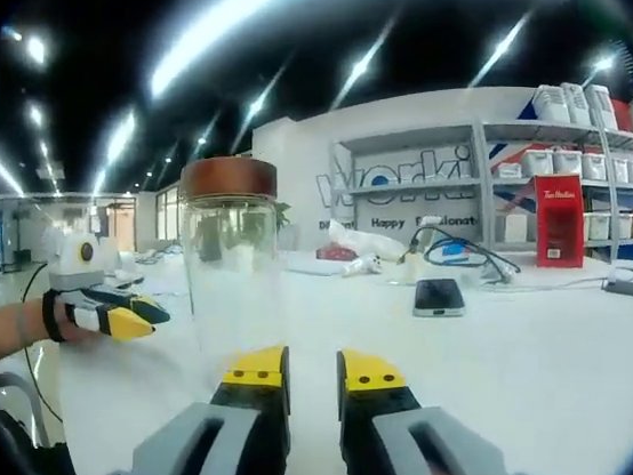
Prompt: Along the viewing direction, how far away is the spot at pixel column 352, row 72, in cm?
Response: 261.7cm

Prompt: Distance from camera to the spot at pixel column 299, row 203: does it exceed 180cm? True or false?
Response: true

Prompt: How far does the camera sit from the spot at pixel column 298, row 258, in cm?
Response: 100.1cm

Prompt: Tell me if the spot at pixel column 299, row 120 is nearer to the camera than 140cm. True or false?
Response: false

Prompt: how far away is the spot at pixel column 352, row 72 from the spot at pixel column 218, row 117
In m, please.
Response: 2.292m

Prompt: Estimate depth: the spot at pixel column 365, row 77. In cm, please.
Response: 268.4cm

